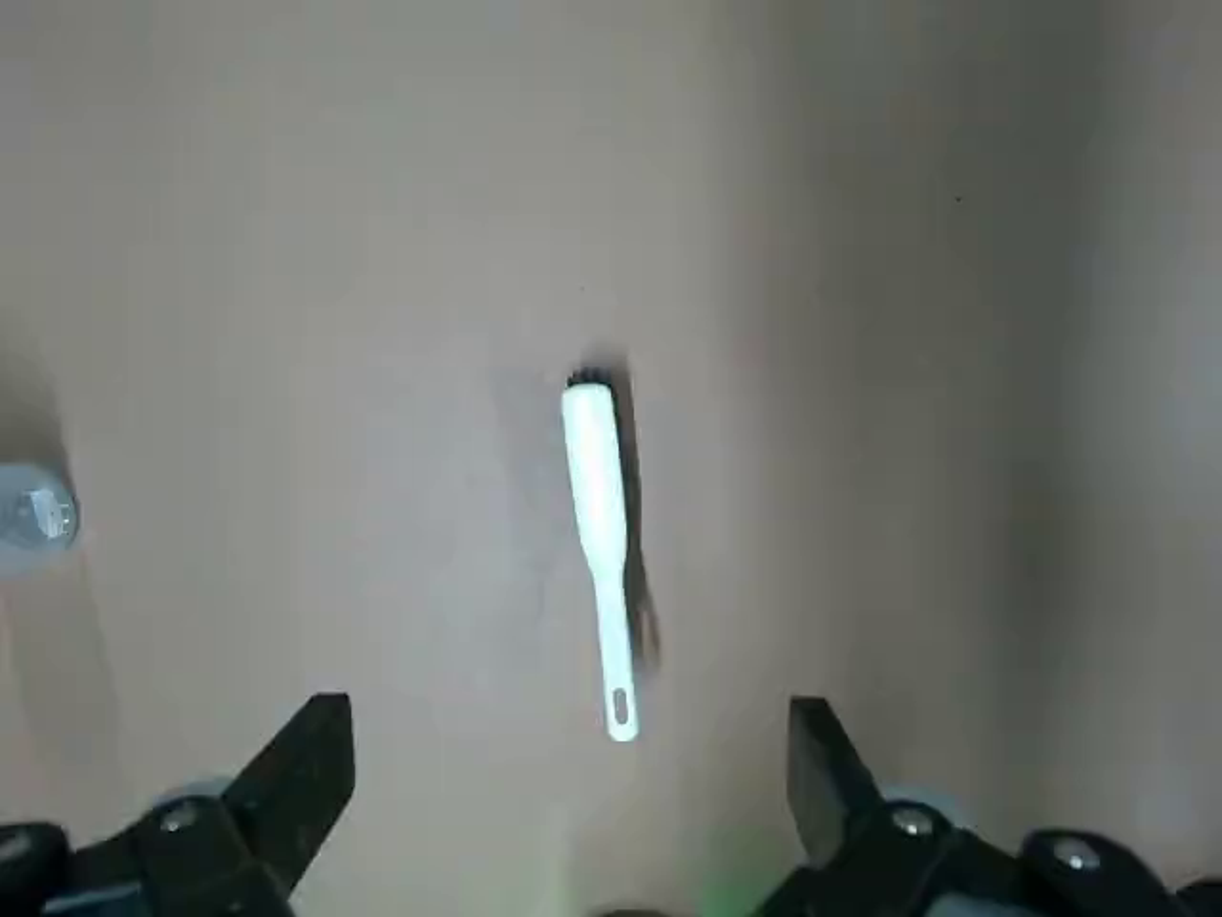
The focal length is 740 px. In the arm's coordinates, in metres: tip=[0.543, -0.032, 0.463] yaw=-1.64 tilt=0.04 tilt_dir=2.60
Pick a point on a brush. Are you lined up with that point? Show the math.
Brush: pixel (598, 547)
Spot straight below the gripper: (624, 438)
Gap right in the image ≈ -0.020 m
Gap up in the image ≈ -0.079 m
Image right, in the arm's axes = (cos(yaw), sin(yaw)) = (cos(-1.64), sin(-1.64)) = (-0.069, -0.998)
Image up, in the arm's axes = (-sin(yaw), cos(yaw)) = (0.998, -0.069)
Move = gap right × image right + gap up × image up = -0.020 × (-0.069, -0.998) + (-0.079) × (0.998, -0.069) = (-0.077, 0.025) m
New position = tip + move = (0.543, -0.032) + (-0.077, 0.025) = (0.466, -0.007) m
Distance to move = √((-0.077)² + 0.025²) = 0.081 m
Lined up (within 0.02 m)? 0.081 ≥ 0.02, so no
